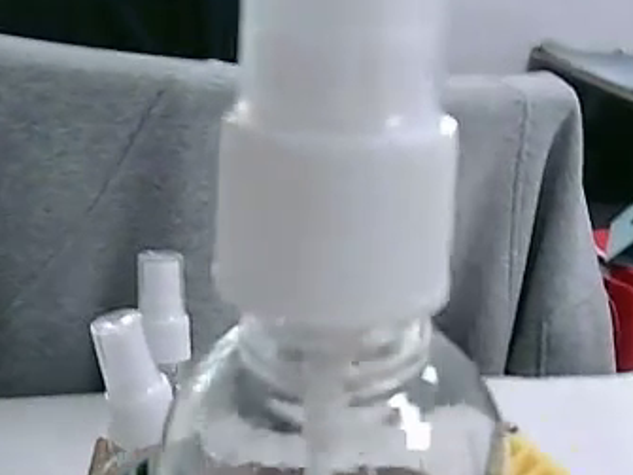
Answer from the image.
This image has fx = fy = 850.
1. distance the spot at 57,288 and the spot at 293,439
a: 144 millimetres
b: 373 millimetres
c: 90 millimetres
d: 232 millimetres
b
2. distance the spot at 59,150 and the spot at 320,288
a: 150 millimetres
b: 353 millimetres
c: 541 millimetres
d: 230 millimetres
b
3. distance the spot at 208,201 and the spot at 257,275
a: 343 millimetres
b: 640 millimetres
a
4. How far is the spot at 293,439 from where the picture was taken?
a: 116 millimetres
b: 53 millimetres
a
5. Need to know the nearer one: the spot at 57,288 or the spot at 320,288.
a: the spot at 320,288
b: the spot at 57,288
a
6. Is the spot at 208,201 farther from the camera than the spot at 257,275, or is it the other way around?
a: the spot at 208,201
b: the spot at 257,275
a
7. What's the distance to the spot at 545,178 from the camera position?
a: 536 millimetres
b: 781 millimetres
a
